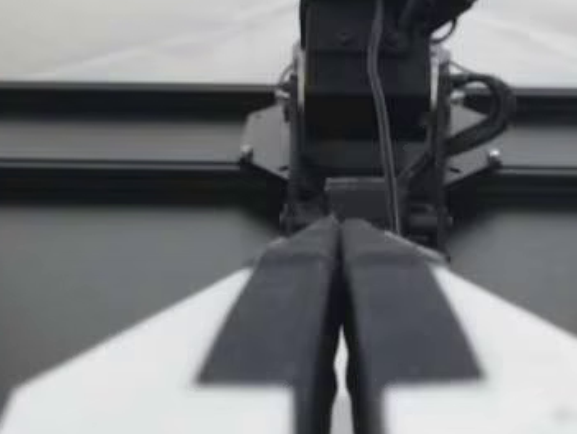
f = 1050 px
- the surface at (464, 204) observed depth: 75.0 cm
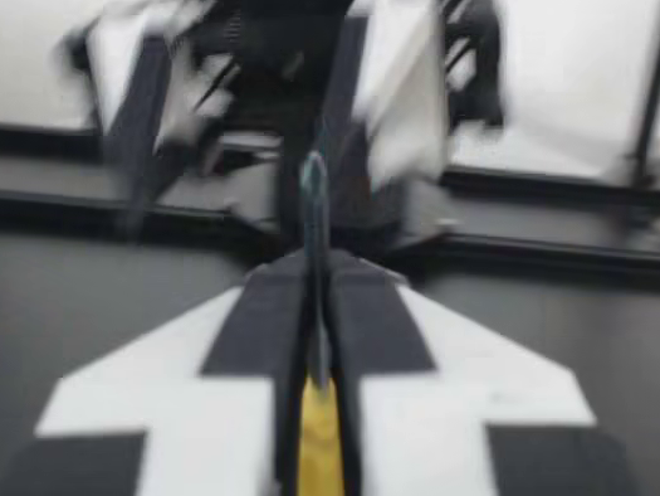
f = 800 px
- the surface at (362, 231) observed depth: 67.3 cm
